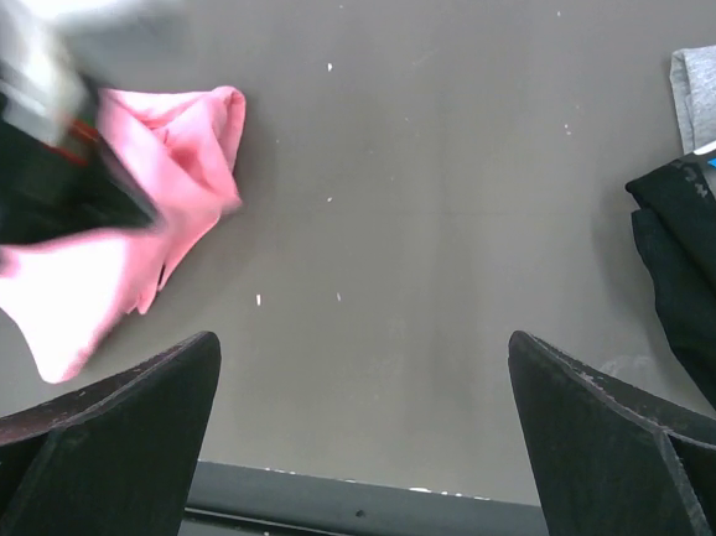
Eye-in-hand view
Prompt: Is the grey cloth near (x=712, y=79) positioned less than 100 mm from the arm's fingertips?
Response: no

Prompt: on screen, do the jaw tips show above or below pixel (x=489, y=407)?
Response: above

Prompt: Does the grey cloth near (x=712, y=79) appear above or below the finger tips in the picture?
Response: above

